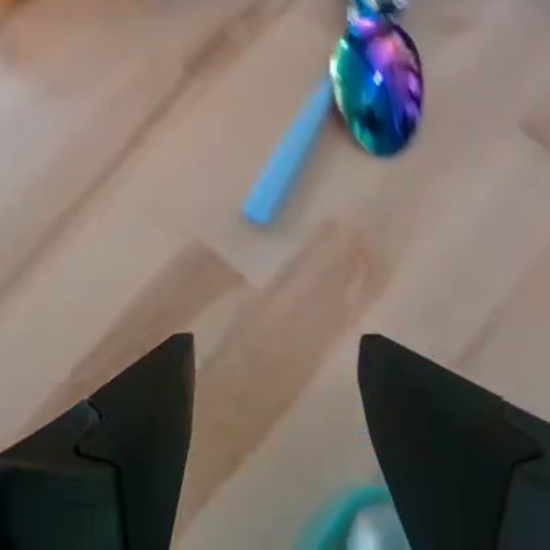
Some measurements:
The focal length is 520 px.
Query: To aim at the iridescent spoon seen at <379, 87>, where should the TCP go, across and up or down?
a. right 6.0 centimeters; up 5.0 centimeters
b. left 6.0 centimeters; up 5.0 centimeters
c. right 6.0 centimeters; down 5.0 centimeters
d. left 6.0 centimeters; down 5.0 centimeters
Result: a
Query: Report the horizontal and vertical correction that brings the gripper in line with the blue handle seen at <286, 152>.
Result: Right 1.7 centimeters; up 2.0 centimeters.
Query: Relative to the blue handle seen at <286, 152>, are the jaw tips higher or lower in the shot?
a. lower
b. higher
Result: a
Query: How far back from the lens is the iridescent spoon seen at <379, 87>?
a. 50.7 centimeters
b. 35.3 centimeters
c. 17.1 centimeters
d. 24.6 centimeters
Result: d
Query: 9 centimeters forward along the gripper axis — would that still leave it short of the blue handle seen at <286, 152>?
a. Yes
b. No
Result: a
